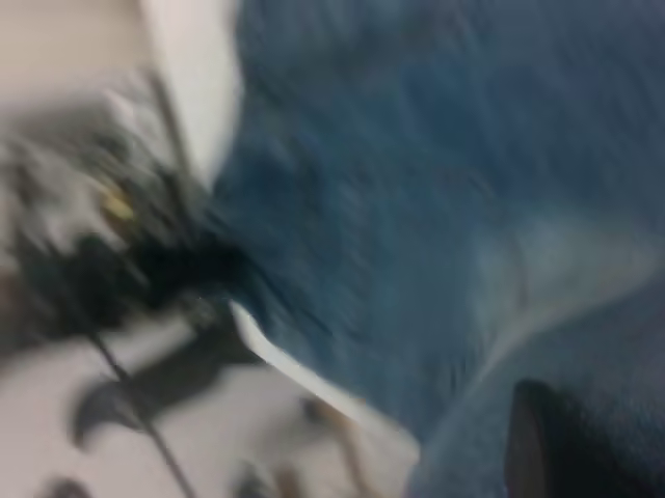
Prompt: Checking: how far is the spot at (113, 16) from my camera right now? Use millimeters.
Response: 814 millimeters

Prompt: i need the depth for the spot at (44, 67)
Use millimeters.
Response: 793 millimeters

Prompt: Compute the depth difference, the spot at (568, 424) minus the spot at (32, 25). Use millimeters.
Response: -670 millimeters

